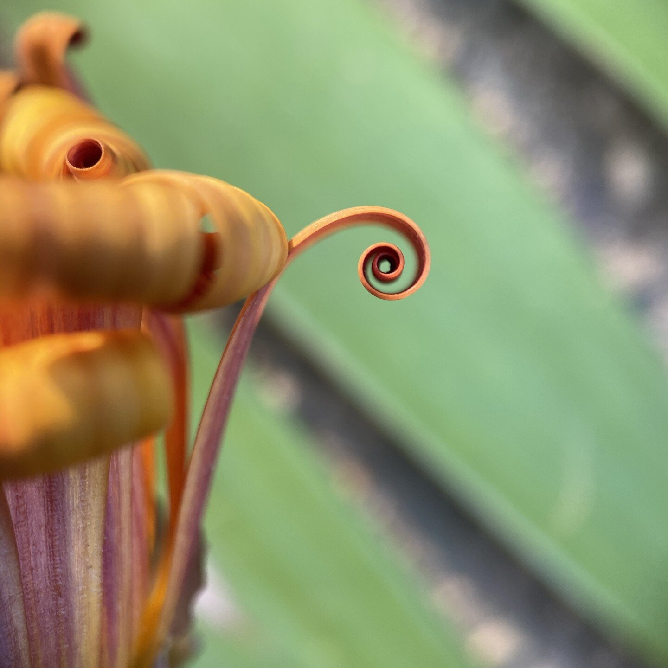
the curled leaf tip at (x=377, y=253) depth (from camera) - 0.101 metres.
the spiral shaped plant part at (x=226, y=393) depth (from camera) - 0.106 metres.
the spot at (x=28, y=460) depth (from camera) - 0.085 metres.
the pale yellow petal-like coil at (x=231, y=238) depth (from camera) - 0.084 metres.
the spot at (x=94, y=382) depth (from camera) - 0.086 metres.
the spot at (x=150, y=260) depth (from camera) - 0.079 metres.
